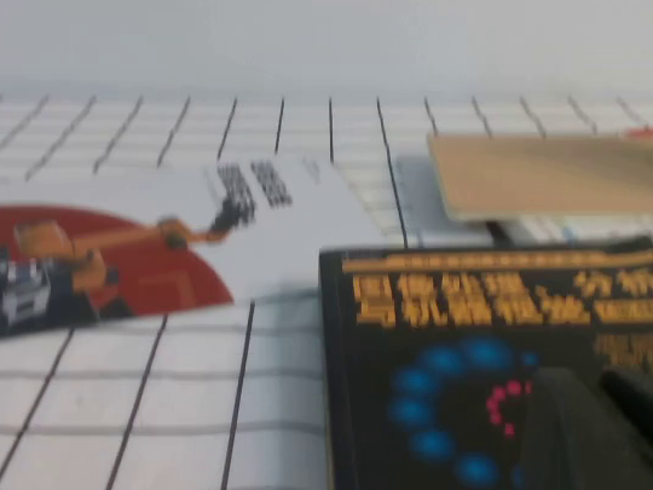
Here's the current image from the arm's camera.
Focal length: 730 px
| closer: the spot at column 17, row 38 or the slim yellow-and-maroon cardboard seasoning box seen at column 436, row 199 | Not in view. |
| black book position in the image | column 456, row 365 |
